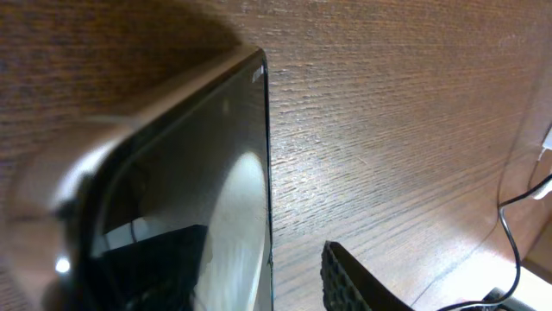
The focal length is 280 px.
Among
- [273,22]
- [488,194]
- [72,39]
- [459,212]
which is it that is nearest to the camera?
[72,39]

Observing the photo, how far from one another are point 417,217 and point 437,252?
0.095 m

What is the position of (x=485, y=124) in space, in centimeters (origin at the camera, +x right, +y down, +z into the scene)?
(15.6, -2.3, 20.8)

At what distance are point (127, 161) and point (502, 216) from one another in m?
0.439

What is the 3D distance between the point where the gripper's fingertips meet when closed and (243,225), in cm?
1.6

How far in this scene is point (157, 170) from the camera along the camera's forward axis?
0.255 feet

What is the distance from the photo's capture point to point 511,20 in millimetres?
168

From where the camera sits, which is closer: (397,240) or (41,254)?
(41,254)

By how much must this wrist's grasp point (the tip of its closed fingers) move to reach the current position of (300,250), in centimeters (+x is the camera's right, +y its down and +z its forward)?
(1.3, 1.4, 4.7)

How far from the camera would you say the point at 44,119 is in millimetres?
66

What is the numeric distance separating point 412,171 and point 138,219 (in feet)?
0.512

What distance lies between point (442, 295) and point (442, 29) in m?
0.351

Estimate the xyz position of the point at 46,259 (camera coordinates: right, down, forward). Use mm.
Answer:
(-59, 27, 71)

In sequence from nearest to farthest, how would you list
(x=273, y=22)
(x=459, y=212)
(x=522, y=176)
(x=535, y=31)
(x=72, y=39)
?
(x=72, y=39) → (x=273, y=22) → (x=535, y=31) → (x=459, y=212) → (x=522, y=176)

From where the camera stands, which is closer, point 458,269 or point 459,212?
point 459,212

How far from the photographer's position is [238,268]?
0.110 meters

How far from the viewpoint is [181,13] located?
72 mm

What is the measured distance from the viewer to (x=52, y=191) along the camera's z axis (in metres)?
0.069

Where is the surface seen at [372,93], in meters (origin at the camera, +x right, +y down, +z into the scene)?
(0.043, -0.028, 0.125)

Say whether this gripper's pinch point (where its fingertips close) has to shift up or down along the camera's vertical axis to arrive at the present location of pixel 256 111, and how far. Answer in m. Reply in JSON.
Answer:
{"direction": "up", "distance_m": 0.048}

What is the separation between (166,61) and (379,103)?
3.74 inches

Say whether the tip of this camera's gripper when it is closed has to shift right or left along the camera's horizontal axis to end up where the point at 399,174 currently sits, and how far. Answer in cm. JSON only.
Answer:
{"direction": "right", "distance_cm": 7.4}

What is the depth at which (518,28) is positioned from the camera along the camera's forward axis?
177 millimetres

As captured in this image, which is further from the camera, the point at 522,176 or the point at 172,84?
the point at 522,176

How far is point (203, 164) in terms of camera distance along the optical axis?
0.282 feet

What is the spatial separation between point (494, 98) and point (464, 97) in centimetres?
4.8

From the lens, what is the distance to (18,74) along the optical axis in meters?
0.060
